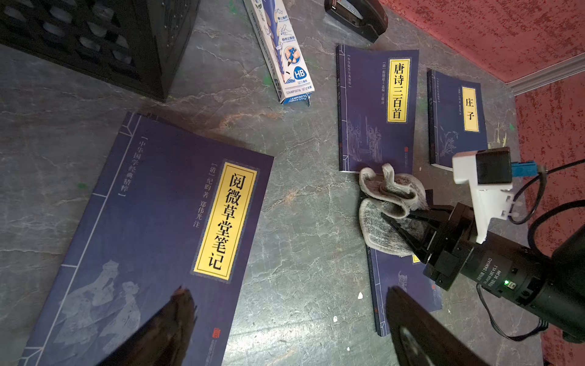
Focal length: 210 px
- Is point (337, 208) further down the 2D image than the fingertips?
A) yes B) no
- B
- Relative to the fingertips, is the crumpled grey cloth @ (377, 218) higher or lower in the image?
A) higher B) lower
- A
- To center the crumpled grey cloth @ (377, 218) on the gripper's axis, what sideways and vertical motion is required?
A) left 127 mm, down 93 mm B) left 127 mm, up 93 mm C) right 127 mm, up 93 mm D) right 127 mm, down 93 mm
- D
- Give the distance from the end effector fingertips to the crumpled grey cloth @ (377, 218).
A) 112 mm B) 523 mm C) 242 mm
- C
